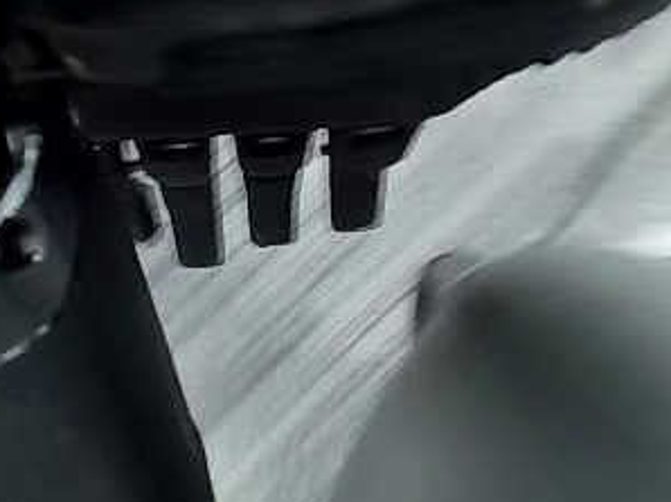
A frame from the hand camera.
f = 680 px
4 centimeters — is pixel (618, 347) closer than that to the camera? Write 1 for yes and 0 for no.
0
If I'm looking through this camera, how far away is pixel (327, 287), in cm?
Depth: 56.3 centimeters.
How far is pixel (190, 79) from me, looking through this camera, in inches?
About 2.6 inches.
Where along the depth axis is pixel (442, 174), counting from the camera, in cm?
I'd estimate 58.5 centimeters.
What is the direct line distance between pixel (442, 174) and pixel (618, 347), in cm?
It's about 49.0 centimeters.
